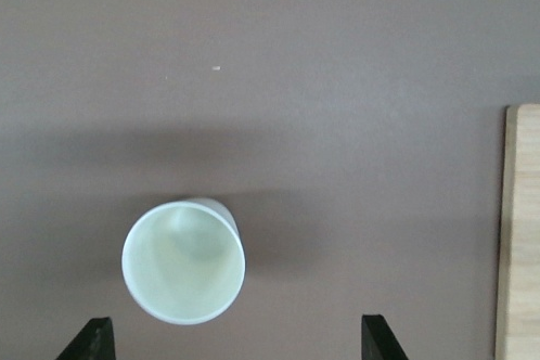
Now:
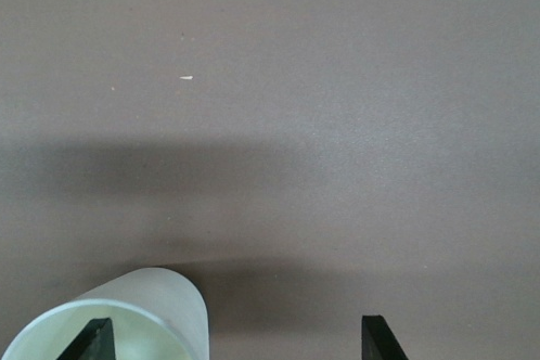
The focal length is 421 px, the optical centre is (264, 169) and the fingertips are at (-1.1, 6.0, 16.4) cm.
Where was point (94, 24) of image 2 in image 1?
[149, 30]
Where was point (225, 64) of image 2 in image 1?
[242, 57]
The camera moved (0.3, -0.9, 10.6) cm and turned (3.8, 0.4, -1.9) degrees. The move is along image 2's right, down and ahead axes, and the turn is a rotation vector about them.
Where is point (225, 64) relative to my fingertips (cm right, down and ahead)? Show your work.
Same point in image 1: (242, 57)
Lens distortion: small
With the camera's turn undone = (242, 57) rotated by (-3.8, -0.4, 1.9) degrees = (243, 86)
Disparity in y = 86 - 64 = 22 px
Pixels from centre = 86 - 169 = -83 px
Depth = (focal length * move down - pixels from centre * move ahead) / disparity = (421 * (-0.9) - (-83) * 10.6) / 22 = (-378.9 - (-879.8)) / 22 = 500.9 / 22 = 22.8 cm
Right of the camera = (x - centre x) * depth / focal length = (225 - 264) * 22.8 / 421 = -2.1 cm
Down from the camera = (y - centre y) * depth / focal length = (64 - 169) * 22.8 / 421 = -5.7 cm
From the fingertips = (right, down, depth) - fingertips = (-2.1, -5.7, 22.8) - (-1.1, 6.0, 16.4) = (-1.0, -11.7, 6.4) cm
Would the fingertips close on that exact spot? no
